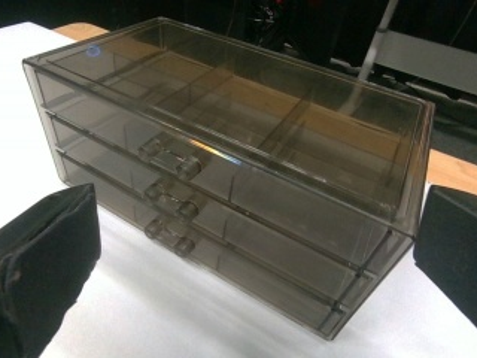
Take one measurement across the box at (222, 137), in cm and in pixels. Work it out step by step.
True span ≈ 16.3 cm
Opposite edges: (183, 258), (252, 46)
Span in pixels = √((252 - 183)² + (258 - 46)²) = 223 px
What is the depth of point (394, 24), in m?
1.441
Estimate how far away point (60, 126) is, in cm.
21.9
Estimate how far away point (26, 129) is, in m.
0.315
